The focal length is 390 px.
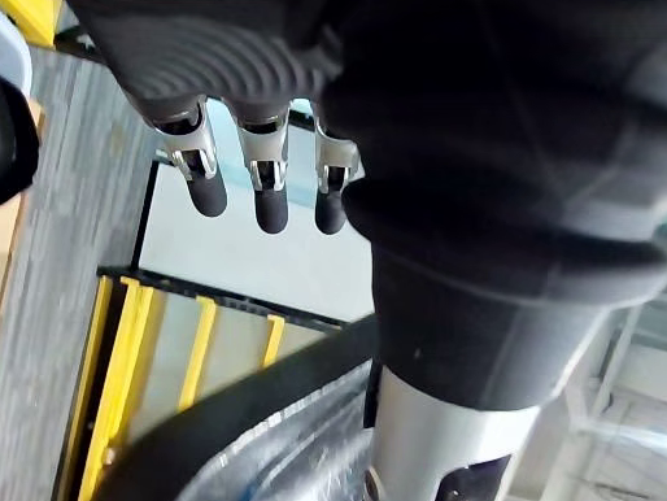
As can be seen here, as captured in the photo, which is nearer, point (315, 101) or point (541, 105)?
point (541, 105)

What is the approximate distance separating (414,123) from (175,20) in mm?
41

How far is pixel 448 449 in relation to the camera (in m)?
0.081

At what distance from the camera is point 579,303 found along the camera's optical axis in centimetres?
5.8

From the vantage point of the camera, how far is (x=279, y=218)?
19.8 cm

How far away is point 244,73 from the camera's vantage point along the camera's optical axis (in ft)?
0.232

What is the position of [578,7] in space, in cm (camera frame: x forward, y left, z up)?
(4.0, -2.4, 2.4)

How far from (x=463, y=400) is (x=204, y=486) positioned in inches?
3.74

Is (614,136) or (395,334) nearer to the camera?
(614,136)

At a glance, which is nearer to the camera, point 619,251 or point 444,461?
point 619,251

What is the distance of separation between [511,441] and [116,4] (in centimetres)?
10.9

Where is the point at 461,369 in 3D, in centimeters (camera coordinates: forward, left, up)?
(7.1, -2.4, -2.3)

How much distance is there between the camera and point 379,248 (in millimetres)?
69

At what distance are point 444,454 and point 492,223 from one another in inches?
2.16

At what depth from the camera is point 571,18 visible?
0.133ft

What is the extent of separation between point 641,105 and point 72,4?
8.6 centimetres

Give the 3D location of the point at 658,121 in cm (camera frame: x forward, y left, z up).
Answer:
(4.4, -3.7, 1.5)

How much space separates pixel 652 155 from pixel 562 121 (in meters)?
0.012

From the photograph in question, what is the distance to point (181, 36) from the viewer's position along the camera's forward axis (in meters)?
0.067

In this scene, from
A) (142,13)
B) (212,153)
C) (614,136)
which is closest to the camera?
(614,136)

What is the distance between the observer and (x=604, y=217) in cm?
5.2

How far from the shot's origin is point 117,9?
2.61 inches

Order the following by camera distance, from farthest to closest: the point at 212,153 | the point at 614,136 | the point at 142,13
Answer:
the point at 212,153
the point at 142,13
the point at 614,136
